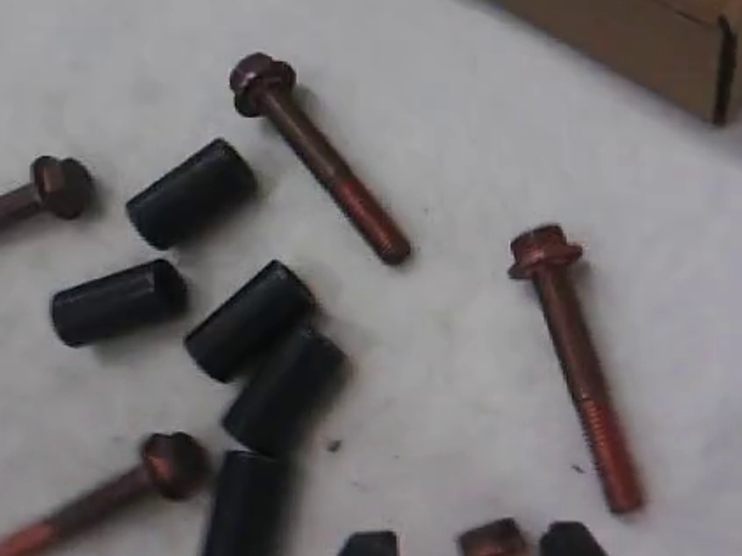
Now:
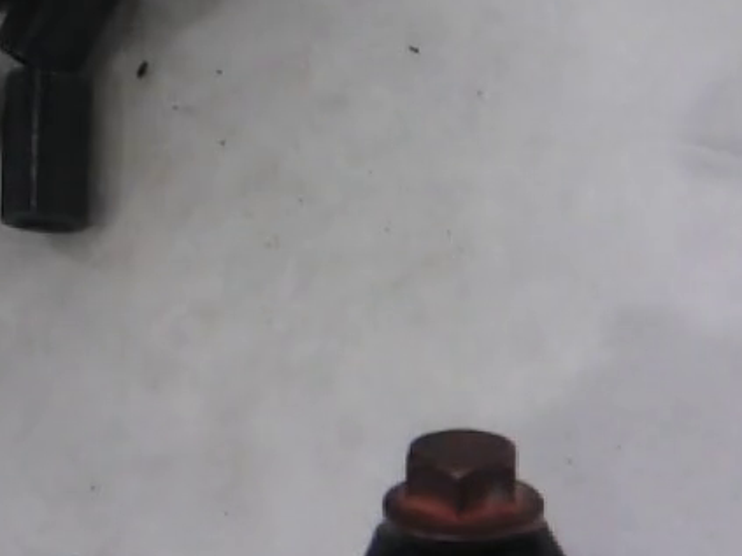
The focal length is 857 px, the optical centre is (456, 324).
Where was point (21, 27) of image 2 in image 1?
[245, 408]
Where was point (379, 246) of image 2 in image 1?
out of view
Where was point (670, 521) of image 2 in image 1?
out of view
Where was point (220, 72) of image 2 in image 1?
[396, 457]
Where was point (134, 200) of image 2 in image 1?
out of view
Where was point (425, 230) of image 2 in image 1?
out of view
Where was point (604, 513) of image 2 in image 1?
out of view
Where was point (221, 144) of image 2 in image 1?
[388, 522]
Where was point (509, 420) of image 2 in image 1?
out of view
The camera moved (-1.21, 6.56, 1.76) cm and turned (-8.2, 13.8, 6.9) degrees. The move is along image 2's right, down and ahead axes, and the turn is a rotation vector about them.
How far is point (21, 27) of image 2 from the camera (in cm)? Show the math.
In image 1: (245, 408)
Lens distortion: small
Without the rotation = (245, 408) rotated by (8.2, -13.8, -6.9) degrees = (15, 327)
Shift in y = 327 − 27 = 300 px
Pixels from centre = 327 − 324 = 3 px
Depth = (focal length × move down − pixels from centre × move ahead) ÷ shift = (857 × 6.56 − 3 × 1.76) ÷ 300 = (5621.92 − 5.28) ÷ 300 = 5616.64 ÷ 300 = 18.7 cm
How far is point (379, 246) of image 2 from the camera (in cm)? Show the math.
In image 1: out of view, so can't triangulate
Depth by eye ≈ 19.7 cm
